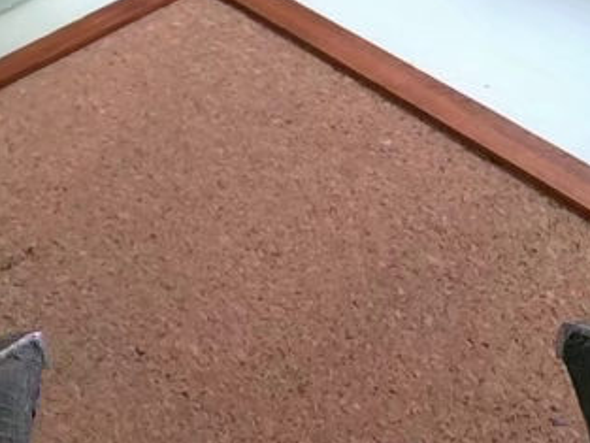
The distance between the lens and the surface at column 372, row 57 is 12 in.
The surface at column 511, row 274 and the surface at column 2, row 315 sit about 6 in from each other.
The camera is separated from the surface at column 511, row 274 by 9 in.
